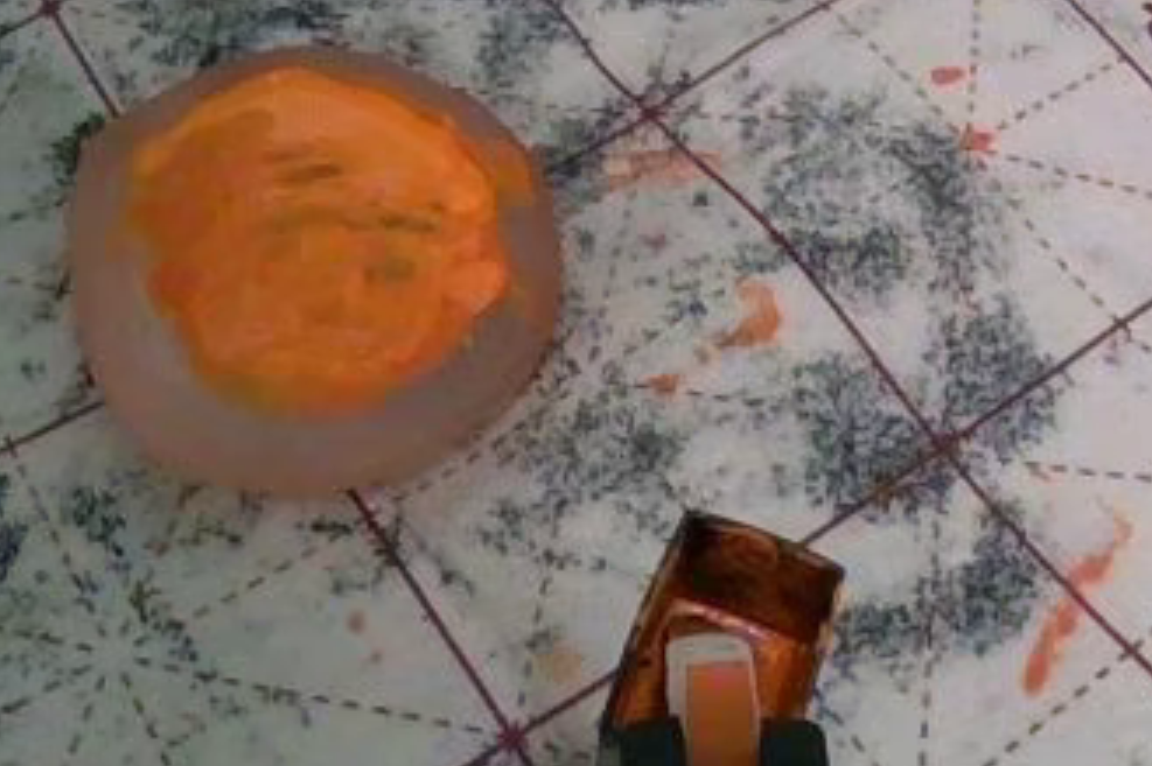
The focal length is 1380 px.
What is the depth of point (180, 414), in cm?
25.0
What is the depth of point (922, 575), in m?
0.253
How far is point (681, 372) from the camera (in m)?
0.269
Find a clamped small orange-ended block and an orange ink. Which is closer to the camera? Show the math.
Clamped small orange-ended block: at (709, 596), depth ≈ 21.2 cm
Orange ink: at (320, 222), depth ≈ 27.1 cm
Depths: 21.2 < 27.1
Answer: clamped small orange-ended block
